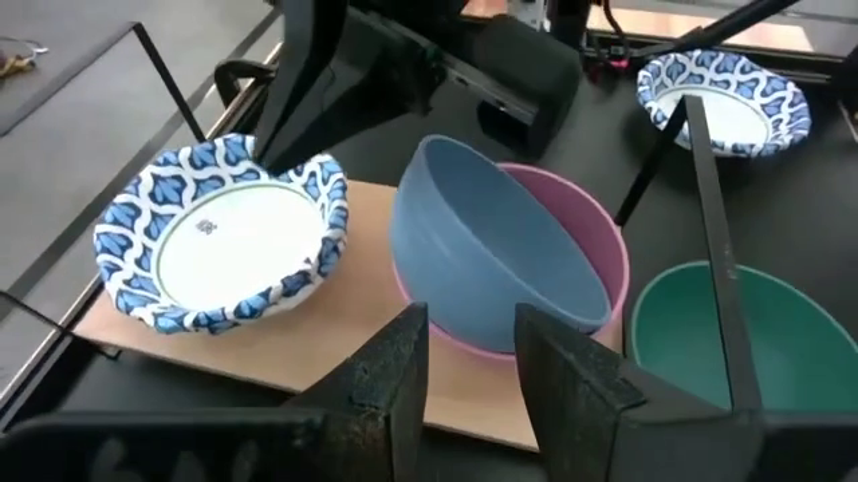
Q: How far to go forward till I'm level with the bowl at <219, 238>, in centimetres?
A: 24.4
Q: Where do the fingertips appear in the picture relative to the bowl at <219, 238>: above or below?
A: below
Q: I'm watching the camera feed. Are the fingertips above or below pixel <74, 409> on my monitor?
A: above
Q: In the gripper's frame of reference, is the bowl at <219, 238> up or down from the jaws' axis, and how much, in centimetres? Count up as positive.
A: -6.3
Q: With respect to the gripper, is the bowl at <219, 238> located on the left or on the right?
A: left
